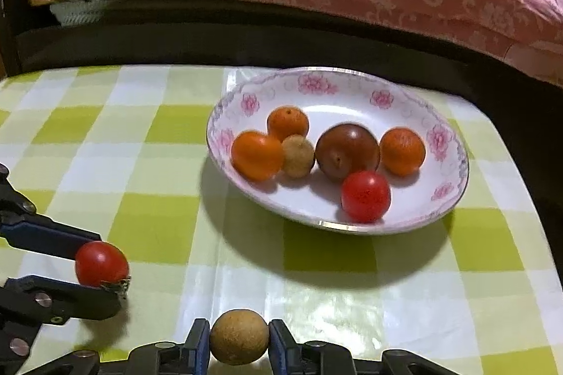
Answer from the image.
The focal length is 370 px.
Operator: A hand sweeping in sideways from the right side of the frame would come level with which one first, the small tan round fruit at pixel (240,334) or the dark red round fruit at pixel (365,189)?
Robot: the dark red round fruit
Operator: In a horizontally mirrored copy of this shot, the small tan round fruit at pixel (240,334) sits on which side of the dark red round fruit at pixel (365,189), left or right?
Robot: right
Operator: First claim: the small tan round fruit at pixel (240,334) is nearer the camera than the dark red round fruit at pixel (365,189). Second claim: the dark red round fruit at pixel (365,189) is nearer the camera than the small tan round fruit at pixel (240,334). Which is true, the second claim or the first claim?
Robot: the first claim
